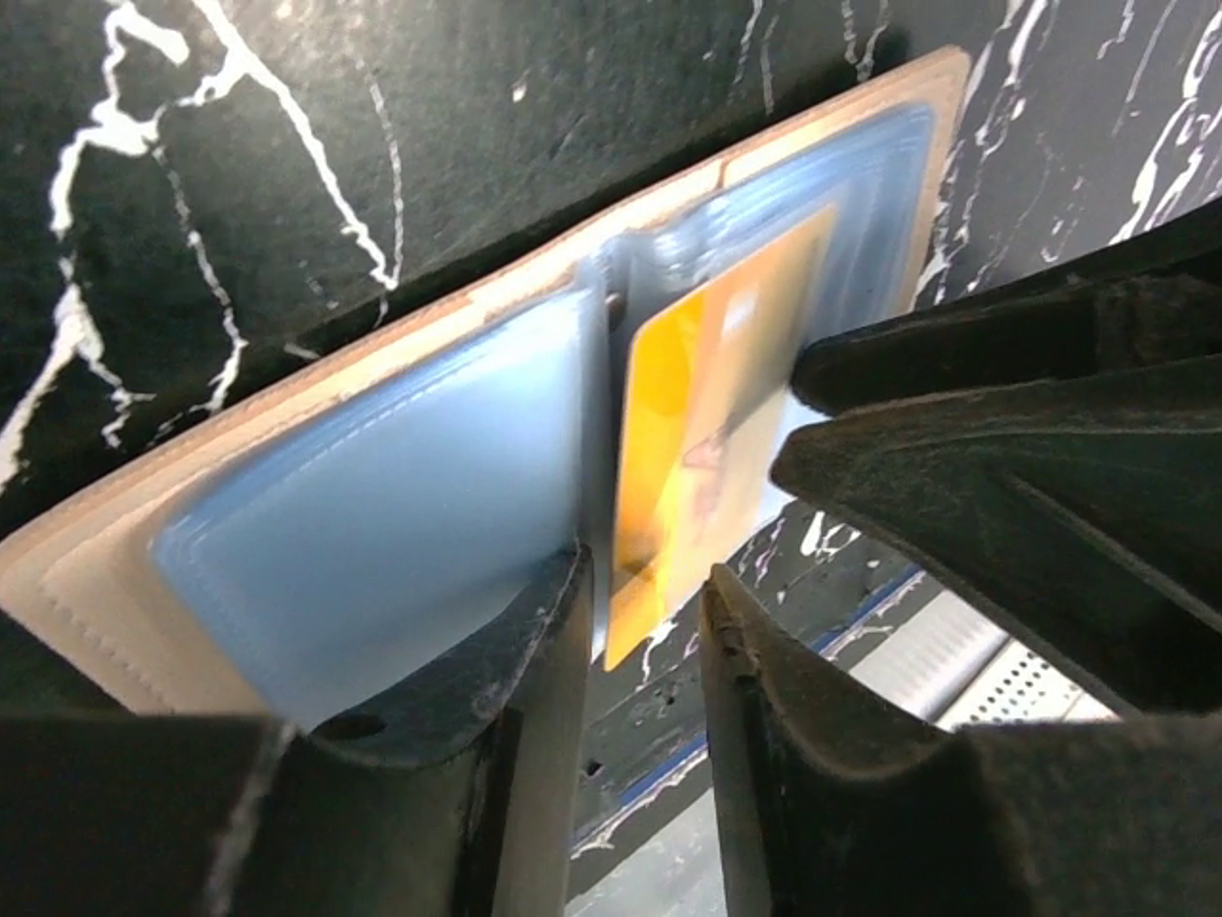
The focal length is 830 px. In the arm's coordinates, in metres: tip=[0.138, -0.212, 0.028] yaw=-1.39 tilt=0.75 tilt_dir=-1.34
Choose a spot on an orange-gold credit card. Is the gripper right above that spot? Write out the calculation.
Orange-gold credit card: pixel (697, 440)
Spot straight below the gripper: (622, 548)
Offset right in the picture ≈ 0.020 m
Offset up in the picture ≈ 0.014 m
Picture right, in the arm's axes = (cos(yaw), sin(yaw)) = (cos(-1.39), sin(-1.39)) = (0.180, -0.984)
Picture up, in the arm's axes = (-sin(yaw), cos(yaw)) = (0.984, 0.180)
Move = offset right · picture right + offset up · picture up = 0.020 · (0.180, -0.984) + 0.014 · (0.984, 0.180) = (0.017, -0.017) m
New position = tip + move = (0.138, -0.212) + (0.017, -0.017) = (0.155, -0.229) m
Distance to move = √(0.017² + (-0.017)²) = 0.024 m
Lined up (within 0.02 m)? 0.024 ≥ 0.02, so no
